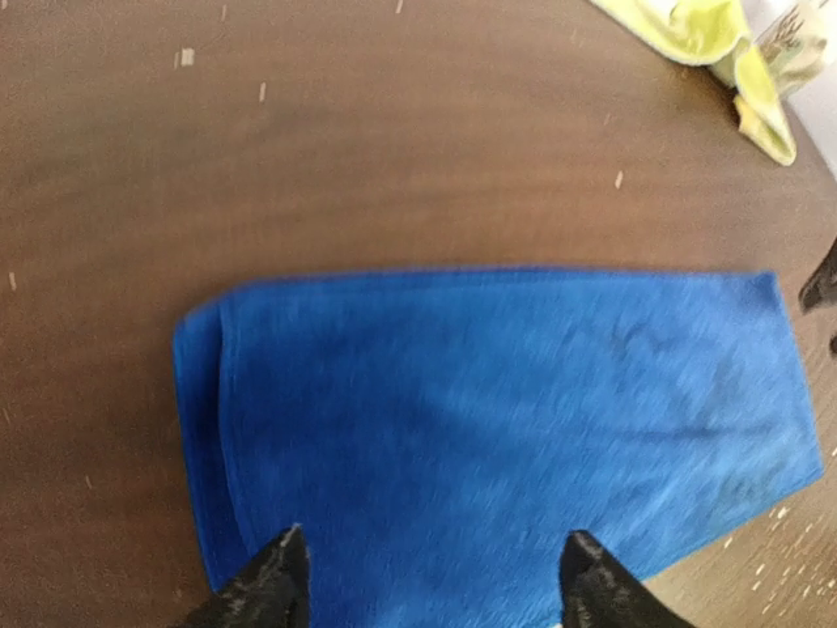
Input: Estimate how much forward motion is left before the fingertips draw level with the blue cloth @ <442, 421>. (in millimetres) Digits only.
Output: 62
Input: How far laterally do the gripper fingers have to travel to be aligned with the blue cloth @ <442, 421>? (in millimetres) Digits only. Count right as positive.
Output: 3
